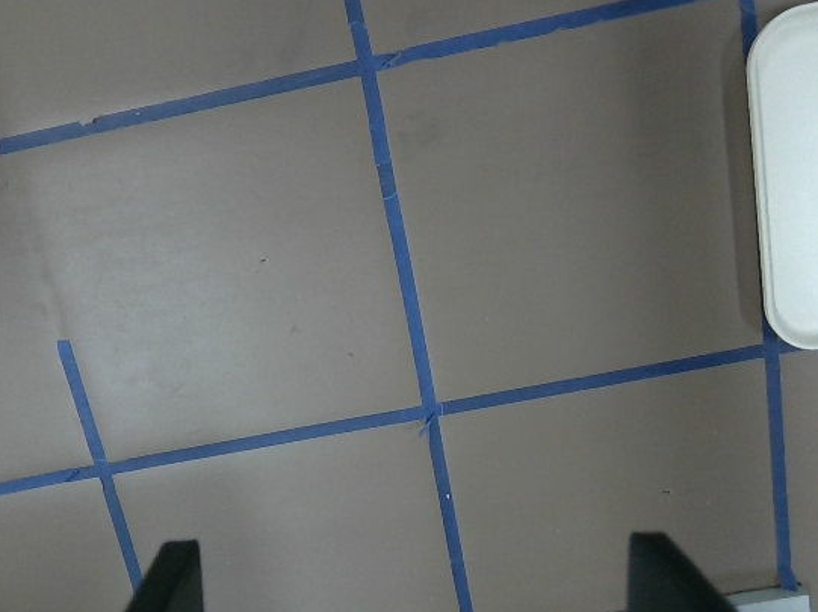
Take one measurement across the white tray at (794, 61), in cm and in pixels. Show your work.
Real span: about 21.7 cm
Edge pixels: (793, 9), (793, 343)
Apparent span = 343 - 9 = 334 px
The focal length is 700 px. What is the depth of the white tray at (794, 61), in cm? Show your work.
Depth = focal length * real span / apparent span = 700 * 21.7 / 334 = 45.5 cm
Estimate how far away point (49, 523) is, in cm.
53.2
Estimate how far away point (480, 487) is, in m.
0.515
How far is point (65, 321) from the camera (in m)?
0.492
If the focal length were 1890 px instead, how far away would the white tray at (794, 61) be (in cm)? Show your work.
Depth = focal length * real span / apparent span = 1890 * 21.7 / 334 = 122.8 cm
